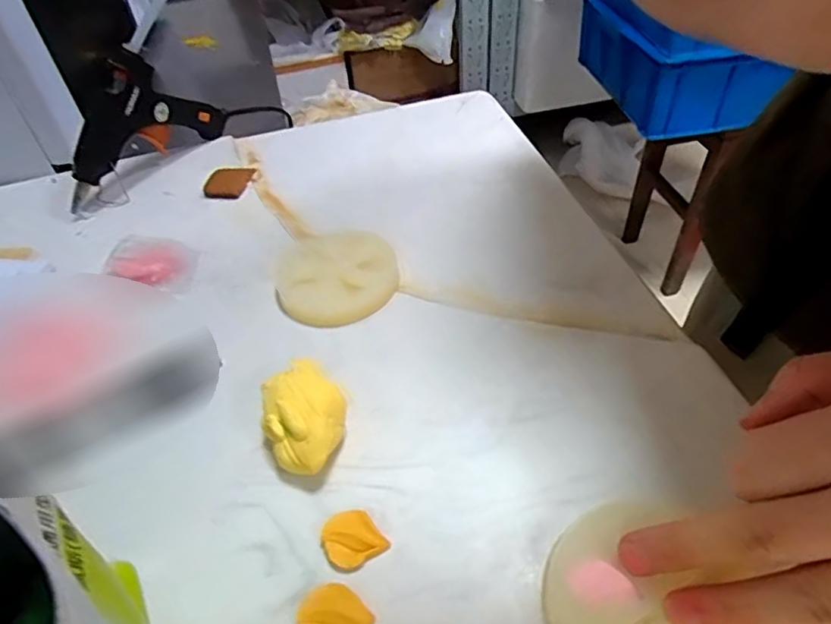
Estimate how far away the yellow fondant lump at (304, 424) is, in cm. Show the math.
Edges: (303, 358), (303, 475)
True size ≈ 5.9 cm
Apparent size = 475 − 358 = 117 px
Focal length ≈ 570 px
Distance from the camera = focal length × true size / apparent size = 570 × 5.9 / 117 = 28.7 cm
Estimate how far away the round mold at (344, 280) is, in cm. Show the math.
Edges: (274, 279), (399, 279)
True size ≈ 8.2 cm
Apparent size = 399 − 274 = 125 px
Distance from the camera = focal length × true size / apparent size = 570 × 8.2 / 125 = 37.4 cm
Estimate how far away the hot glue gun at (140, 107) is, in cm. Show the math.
Edges: (73, 196), (224, 115)
True size ≈ 13.8 cm
Apparent size = √((224 − 73)² + (196 − 115)²) = 171 px
Distance from the camera = focal length × true size / apparent size = 570 × 13.8 / 171 = 46.0 cm
